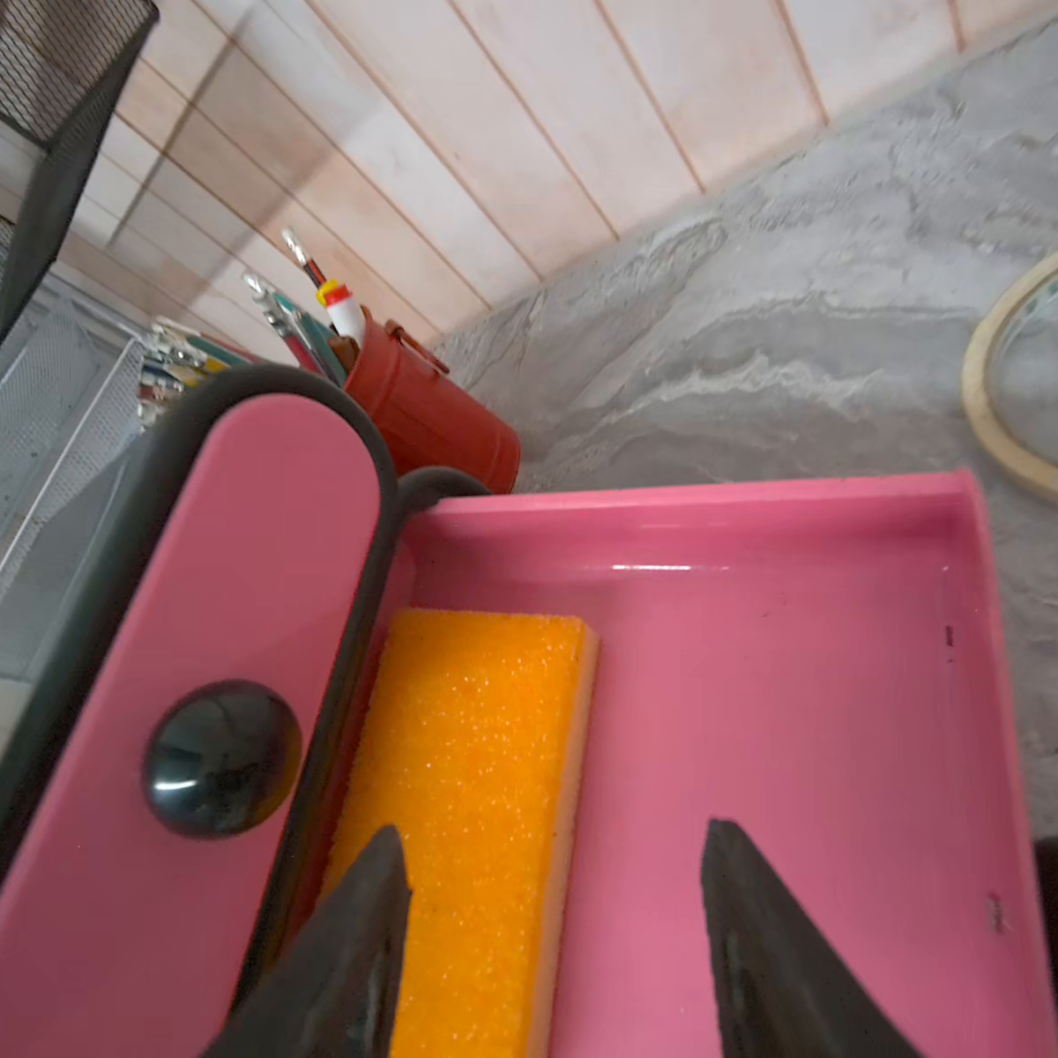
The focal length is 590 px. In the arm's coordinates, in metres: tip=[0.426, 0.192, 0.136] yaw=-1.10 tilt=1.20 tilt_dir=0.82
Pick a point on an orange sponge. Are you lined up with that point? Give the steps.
Orange sponge: pixel (473, 750)
Going straight down, the gripper lands at: (849, 908)
Gap right in the picture ~ -0.070 m
Gap up in the picture ~ 0.036 m
Picture right, in the arm's axes = (cos(yaw), sin(yaw)) = (cos(-1.10), sin(-1.10)) = (0.454, -0.891)
Picture up, in the arm's axes = (-sin(yaw), cos(yaw)) = (0.891, 0.454)
Move = gap right * picture right + gap up * picture up = -0.070 * (0.454, -0.891) + 0.036 * (0.891, 0.454) = (0.000, 0.079) m
Target = tip + move = (0.426, 0.192) + (0.000, 0.079) = (0.426, 0.271) m
Distance to move = sqrt(0.000**2 + 0.079**2) = 0.079 m
Lined up (within 0.02 m)? 0.079 >= 0.02, so no
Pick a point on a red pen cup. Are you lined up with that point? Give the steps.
Red pen cup: pixel (425, 412)
Going straight down, the gripper lands at: (849, 908)
Gap right in the picture ~ -0.142 m
Gap up in the picture ~ 0.218 m
Picture right, in the arm's axes = (cos(yaw), sin(yaw)) = (cos(-1.10), sin(-1.10)) = (0.454, -0.891)
Picture up, in the arm's axes = (-sin(yaw), cos(yaw)) = (0.891, 0.454)
Move = gap right * picture right + gap up * picture up = -0.142 * (0.454, -0.891) + 0.218 * (0.891, 0.454) = (0.130, 0.225) m
Target = tip + move = (0.426, 0.192) + (0.130, 0.225) = (0.556, 0.417) m
Distance to move = sqrt(0.130**2 + 0.225**2) = 0.260 m
Lined up (within 0.02 m)? 0.260 >= 0.02, so no
